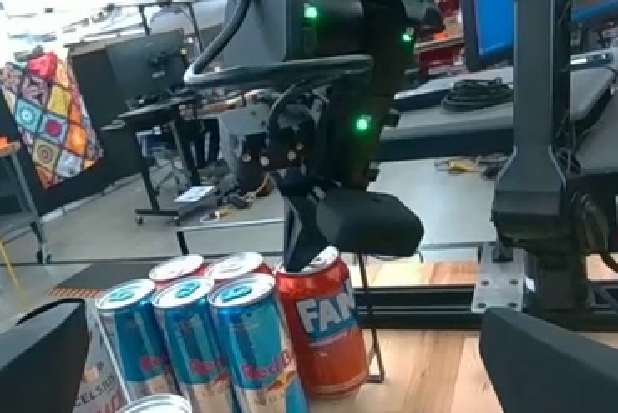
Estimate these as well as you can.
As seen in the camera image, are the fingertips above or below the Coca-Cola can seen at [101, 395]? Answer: Above.
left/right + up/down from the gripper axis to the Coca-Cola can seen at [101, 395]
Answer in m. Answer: 0.109 meters left, then 0.186 meters down.
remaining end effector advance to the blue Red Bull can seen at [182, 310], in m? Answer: 0.264 meters.
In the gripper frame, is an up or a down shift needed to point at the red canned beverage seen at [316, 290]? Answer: Down.
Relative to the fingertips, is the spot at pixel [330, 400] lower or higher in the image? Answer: Lower.
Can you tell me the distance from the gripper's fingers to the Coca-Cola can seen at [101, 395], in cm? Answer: 31.4 centimeters.
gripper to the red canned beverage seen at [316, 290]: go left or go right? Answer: Right.
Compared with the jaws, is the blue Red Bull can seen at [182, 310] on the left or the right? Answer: Left.
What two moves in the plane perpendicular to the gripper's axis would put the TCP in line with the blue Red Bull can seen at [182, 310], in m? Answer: 0.052 meters left, then 0.136 meters down.
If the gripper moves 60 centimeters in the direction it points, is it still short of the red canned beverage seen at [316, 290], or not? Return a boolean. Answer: False
